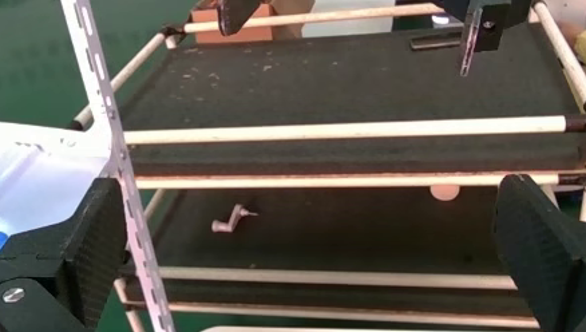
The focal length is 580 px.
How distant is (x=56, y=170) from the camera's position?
2.104 ft

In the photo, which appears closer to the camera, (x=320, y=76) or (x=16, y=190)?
(x=16, y=190)

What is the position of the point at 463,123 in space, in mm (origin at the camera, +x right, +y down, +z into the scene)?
(327, -81, 1131)

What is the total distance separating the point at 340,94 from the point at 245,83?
0.912 feet

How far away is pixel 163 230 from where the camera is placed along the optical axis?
160.0cm

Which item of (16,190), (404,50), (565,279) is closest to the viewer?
(565,279)

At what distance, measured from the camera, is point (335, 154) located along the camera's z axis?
3.907 ft

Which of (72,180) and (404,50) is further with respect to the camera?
(404,50)

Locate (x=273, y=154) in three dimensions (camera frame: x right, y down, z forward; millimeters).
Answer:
(-42, -24, 1222)

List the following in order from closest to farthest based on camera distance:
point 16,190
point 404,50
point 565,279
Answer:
point 565,279 → point 16,190 → point 404,50

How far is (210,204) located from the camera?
1.696 m

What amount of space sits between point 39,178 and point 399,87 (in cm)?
92.9

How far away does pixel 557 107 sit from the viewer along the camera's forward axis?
1146mm

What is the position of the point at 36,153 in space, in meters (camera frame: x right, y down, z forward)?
(-0.297, -0.015, 0.664)

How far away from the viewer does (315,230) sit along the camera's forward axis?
5.256 feet

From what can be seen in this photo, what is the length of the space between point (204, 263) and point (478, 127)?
30.21 inches

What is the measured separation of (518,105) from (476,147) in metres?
0.135

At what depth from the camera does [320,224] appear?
1631mm

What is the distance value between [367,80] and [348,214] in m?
0.412

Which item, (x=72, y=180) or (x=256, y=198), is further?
(x=256, y=198)

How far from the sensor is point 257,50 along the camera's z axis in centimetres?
176.7

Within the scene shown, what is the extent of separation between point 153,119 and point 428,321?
2.651 ft

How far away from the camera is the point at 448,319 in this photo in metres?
1.372
